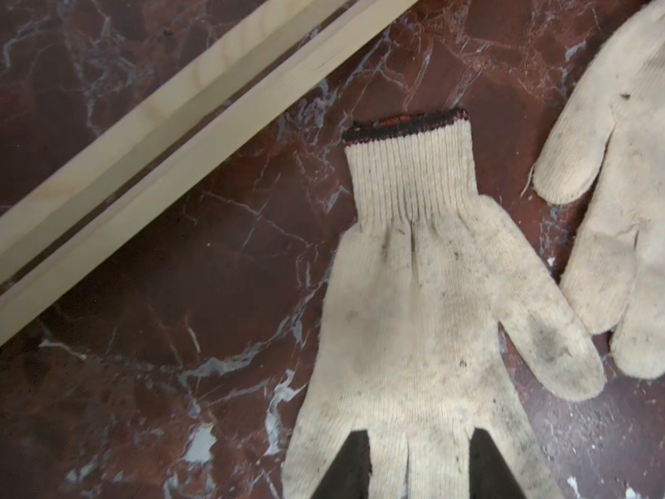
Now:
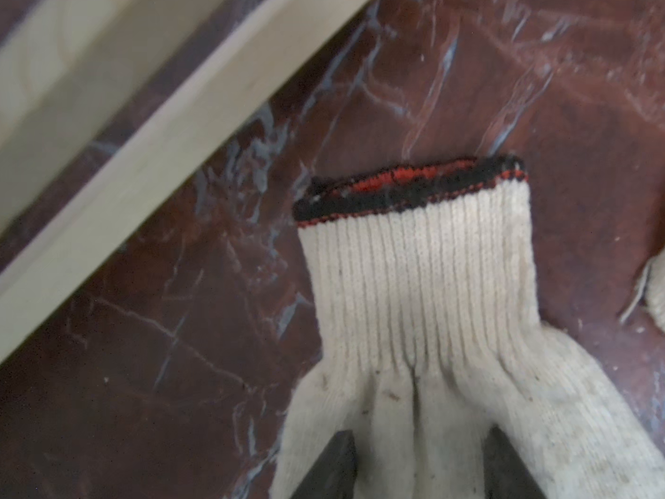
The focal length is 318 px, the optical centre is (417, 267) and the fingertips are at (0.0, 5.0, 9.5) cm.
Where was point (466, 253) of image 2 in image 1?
[439, 158]
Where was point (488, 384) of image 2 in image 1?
[452, 226]
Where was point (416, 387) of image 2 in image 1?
[412, 230]
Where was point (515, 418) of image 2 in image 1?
[467, 245]
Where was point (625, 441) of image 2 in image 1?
[523, 254]
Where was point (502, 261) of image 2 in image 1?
[457, 160]
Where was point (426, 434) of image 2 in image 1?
[418, 254]
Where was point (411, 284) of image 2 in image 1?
[409, 176]
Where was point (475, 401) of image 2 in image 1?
[445, 236]
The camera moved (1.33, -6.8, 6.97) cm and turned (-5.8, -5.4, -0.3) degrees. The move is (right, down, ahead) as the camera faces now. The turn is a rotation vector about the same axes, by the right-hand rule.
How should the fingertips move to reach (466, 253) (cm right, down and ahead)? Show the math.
In image 1: (439, 158)
Lens distortion: small, but non-square pixels can throw off triangulation
Estimated depth ~ 9.0 cm
Right of the camera = (x - centre x) * depth / focal length = (466 - 417) * 9.0 / 318 = 1.4 cm
Down from the camera = (y - centre y) * depth / focal length = (253 - 267) * 9.0 / 318 = -0.4 cm
Offset = (right, down, depth) - fingertips = (1.4, -0.4, 9.0) - (0.0, 5.0, 9.5) = (1.4, -5.4, -0.5) cm
Would closing now pinch that exact spot? no
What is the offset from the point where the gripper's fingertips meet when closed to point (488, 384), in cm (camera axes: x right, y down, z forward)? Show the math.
In image 1: (452, 226)
Lens distortion: small
With the camera's turn undone = (452, 226) rotated by (5.8, 5.4, 0.3) degrees = (484, 192)
Parallax in y = 192 - 384 = -192 px
Pixels from centre = 192 - 267 = -75 px
Depth = (focal length * move down - pixels from centre * move ahead) / parallax = (318 * (-6.8) - (-75) * 6.97) / (-192) = (-2162.4 - (-522.75)) / (-192) = -1639.65 / (-192) = 8.5 cm
Right of the camera ~ 1.9 cm
Down from the camera ~ 2.9 cm
Offset = (right, down, depth) - fingertips = (1.9, 2.9, 8.5) - (0.0, 5.0, 9.5) = (1.9, -2.1, -1.0) cm
Would closing now pinch that exact spot? no
